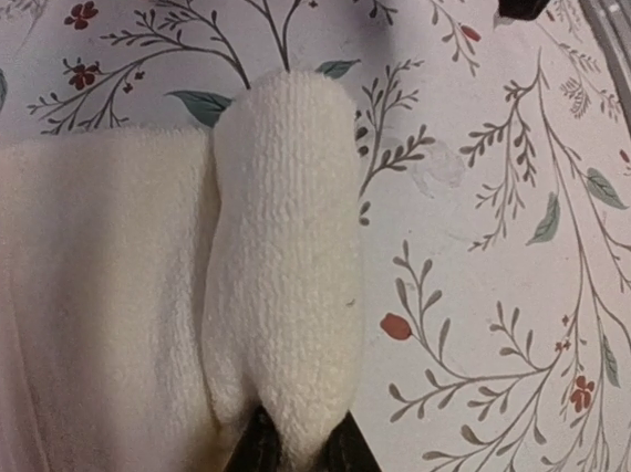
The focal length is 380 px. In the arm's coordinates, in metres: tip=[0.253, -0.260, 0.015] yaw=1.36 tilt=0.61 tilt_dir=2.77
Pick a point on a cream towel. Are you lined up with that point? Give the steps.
Cream towel: at (283, 321)
Spot straight below the gripper: (297, 403)
Error right in the picture ≈ -0.005 m
Error up in the picture ≈ 0.030 m
Picture right, in the arm's axes = (cos(yaw), sin(yaw)) = (cos(1.36), sin(1.36)) = (0.209, 0.978)
Picture up, in the arm's axes = (-sin(yaw), cos(yaw)) = (-0.978, 0.209)
Move = error right × picture right + error up × picture up = -0.005 × (0.209, 0.978) + 0.030 × (-0.978, 0.209) = (-0.030, 0.001) m
Goal = tip + move = (0.253, -0.260) + (-0.030, 0.001) = (0.223, -0.259) m
Distance to move = √((-0.030)² + 0.001²) = 0.030 m
Lined up (within 0.02 m)? 0.030 ≥ 0.02, so no
